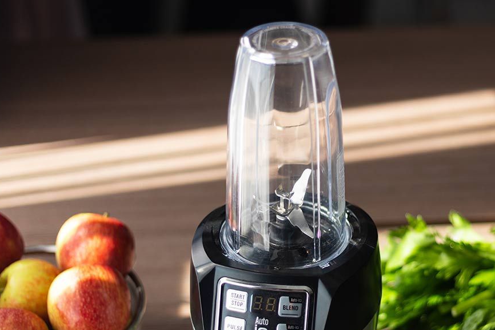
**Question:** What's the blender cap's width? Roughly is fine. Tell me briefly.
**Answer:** My estimate is 90 mm.

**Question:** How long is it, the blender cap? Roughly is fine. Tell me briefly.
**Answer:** About 191 mm, I think.

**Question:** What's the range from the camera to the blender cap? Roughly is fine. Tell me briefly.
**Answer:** About 980 mm.

